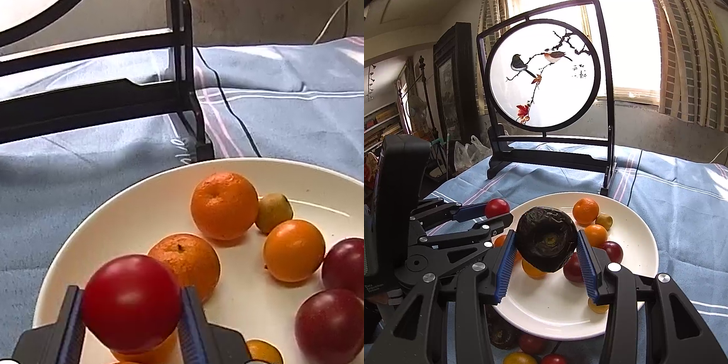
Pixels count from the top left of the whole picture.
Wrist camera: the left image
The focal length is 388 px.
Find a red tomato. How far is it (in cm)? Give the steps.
Location: (132, 301)
Edge pixels: (88, 328), (176, 281)
Span in the image = √((176 − 88)² + (328 − 281)²) = 100 px
Real span ≈ 2.9 cm
Depth = focal length × real span / span in the image = 388 × 2.9 / 100 = 11.3 cm
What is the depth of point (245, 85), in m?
0.46
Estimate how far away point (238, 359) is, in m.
0.08
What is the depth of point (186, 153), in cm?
35.8
